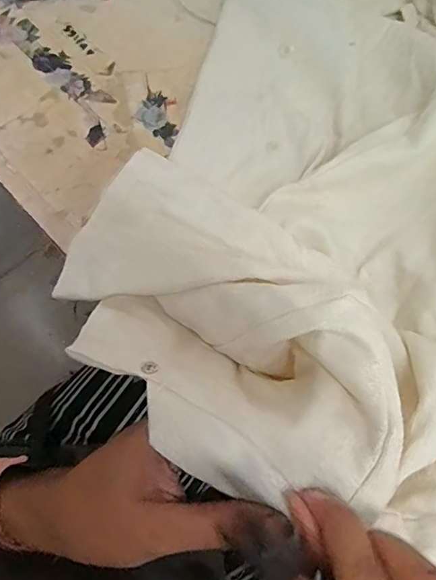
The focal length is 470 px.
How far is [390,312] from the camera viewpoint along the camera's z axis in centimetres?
37.9

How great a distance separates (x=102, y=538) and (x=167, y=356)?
0.090 meters

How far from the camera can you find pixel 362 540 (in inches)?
7.46

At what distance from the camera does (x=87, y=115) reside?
0.417 meters

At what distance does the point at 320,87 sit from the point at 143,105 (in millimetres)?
167

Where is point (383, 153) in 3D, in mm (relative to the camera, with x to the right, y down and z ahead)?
(135, -111, 380)

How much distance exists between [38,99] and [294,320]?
32.8 centimetres

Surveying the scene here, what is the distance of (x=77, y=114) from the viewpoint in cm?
41.8

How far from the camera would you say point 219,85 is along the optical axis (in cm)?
41.8

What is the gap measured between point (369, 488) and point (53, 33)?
0.467m

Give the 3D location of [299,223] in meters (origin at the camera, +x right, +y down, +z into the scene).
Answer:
(0.063, -0.053, 0.367)

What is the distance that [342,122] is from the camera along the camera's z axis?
0.420 metres

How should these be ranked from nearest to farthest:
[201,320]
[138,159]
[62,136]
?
[201,320] < [138,159] < [62,136]

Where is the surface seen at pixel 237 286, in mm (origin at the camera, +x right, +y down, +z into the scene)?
(11, -2, 280)

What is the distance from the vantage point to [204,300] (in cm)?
29.0

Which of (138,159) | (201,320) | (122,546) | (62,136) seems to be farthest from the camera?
(62,136)

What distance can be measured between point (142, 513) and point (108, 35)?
0.421 meters

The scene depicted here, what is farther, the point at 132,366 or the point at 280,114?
the point at 280,114

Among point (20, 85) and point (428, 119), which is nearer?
point (428, 119)

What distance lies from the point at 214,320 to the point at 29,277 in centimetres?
96.8

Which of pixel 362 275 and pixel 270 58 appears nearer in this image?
pixel 362 275

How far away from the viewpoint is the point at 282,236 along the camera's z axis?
1.105ft

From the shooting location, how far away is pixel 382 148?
380 millimetres
